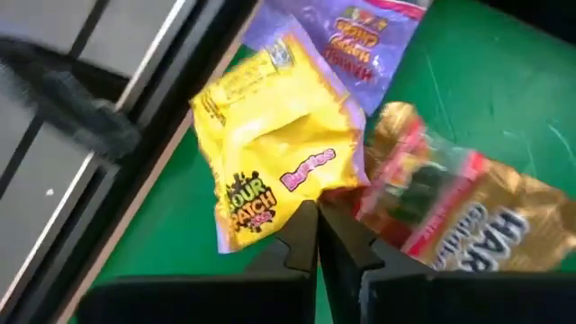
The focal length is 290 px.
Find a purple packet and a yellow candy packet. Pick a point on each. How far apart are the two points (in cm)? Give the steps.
Purple packet: pixel (358, 30), depth ≈ 12.0 cm
Yellow candy packet: pixel (281, 121), depth ≈ 11.0 cm
Offset in the image plane ≈ 5.0 cm
Depth offset = 12.0 - 11.0 = 1.0 cm
Straight-line distance = √(offset in the image plane² + depth offset²) = √(5.0² + 1.0²) = 5.1 cm
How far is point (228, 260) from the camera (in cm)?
14.3
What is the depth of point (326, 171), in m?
0.105
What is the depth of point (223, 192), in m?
0.115
